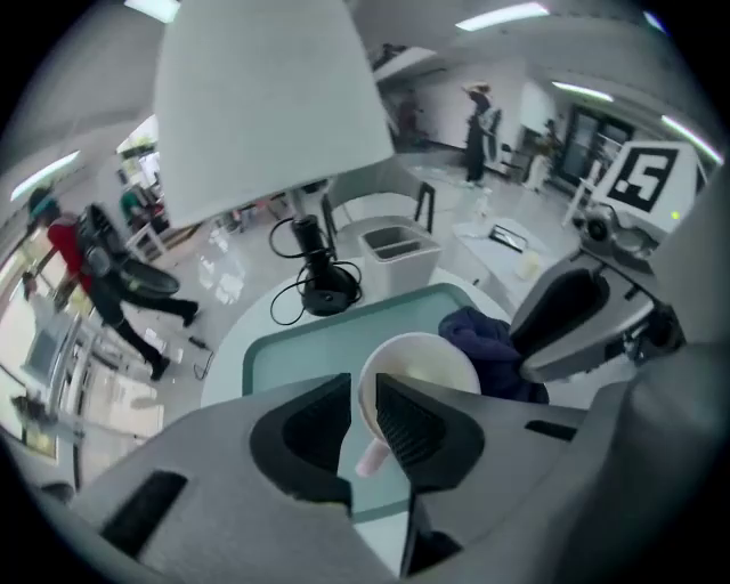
Operator: For my depth test, please say which of the point at (264, 376) and the cloth at (487, 348) is the farther object.
Robot: the point at (264, 376)
Operator: Estimate the distance that separates the cream mug at (420, 367) and the small white box at (394, 245).
Robot: roughly 0.184m
Operator: How far from the camera would you say the cream mug at (420, 367) is?
Robot: roughly 0.124m
Operator: Tell me if the small white box at (394, 245) is nearer to the camera than 0.17m. (Y/N)
Robot: N
Operator: Need depth of the teal tray at (307, 341) from the camera.
Robot: roughly 0.232m
